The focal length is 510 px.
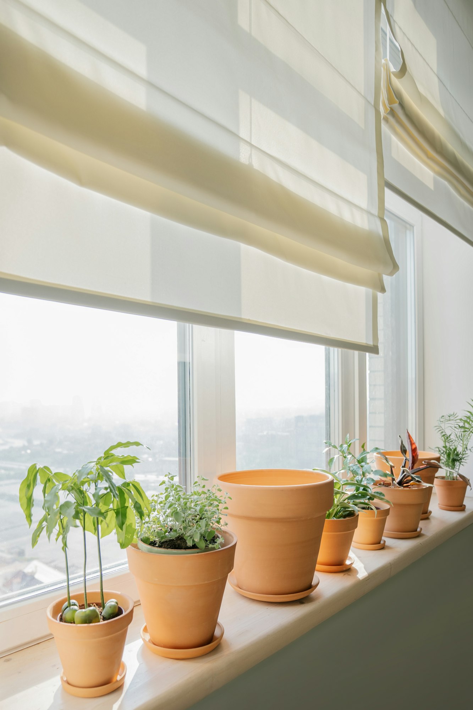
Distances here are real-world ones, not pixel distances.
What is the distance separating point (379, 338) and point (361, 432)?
0.40 m

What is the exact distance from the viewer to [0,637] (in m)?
0.71

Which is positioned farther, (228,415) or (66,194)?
(228,415)

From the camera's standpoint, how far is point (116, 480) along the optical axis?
905 mm

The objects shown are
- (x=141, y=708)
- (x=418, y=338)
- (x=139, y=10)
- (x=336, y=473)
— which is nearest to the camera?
(x=141, y=708)

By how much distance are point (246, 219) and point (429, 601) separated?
4.28 feet

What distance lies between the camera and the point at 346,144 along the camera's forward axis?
1.10 metres

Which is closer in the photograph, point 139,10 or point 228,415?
point 139,10

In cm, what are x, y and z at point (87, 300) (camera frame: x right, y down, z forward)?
(-18, -7, 63)

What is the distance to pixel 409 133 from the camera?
1.39 meters

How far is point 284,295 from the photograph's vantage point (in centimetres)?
93

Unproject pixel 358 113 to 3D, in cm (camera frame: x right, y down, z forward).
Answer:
(28, -55, 116)

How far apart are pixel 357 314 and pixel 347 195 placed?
26cm

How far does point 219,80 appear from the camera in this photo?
2.66 feet

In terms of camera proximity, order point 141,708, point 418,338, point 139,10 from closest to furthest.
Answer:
point 141,708 → point 139,10 → point 418,338

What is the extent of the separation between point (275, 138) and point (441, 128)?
2.86 ft

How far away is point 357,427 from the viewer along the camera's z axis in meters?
1.62

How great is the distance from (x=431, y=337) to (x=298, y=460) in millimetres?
1044

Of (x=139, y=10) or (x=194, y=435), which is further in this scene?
(x=194, y=435)

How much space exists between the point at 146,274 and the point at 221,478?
0.45 m

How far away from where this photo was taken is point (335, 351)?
5.13ft

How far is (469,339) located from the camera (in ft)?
6.61

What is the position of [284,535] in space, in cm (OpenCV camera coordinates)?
(8, 30, 85)
